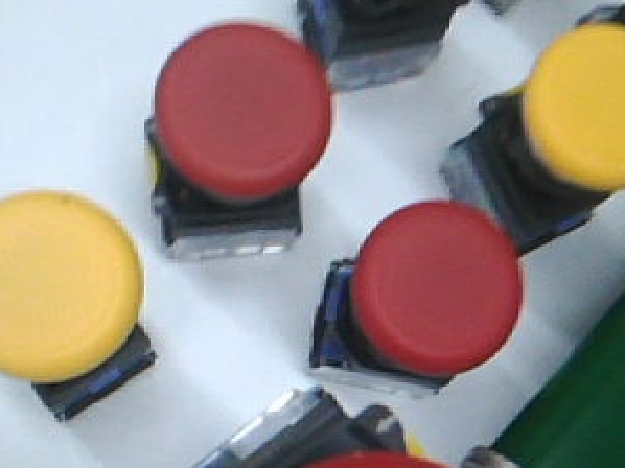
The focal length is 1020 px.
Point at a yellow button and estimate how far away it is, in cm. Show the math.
Position in the image: (42, 276)
Edges: (42, 193), (42, 381)
Size in the image = 381 - 193 = 188 px
Actual size ~ 3.8 cm
Depth = focal length * actual size / size in the image = 1020 * 3.8 / 188 = 20.6 cm
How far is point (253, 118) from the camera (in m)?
0.217
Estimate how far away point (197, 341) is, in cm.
28.3
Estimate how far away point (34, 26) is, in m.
0.289
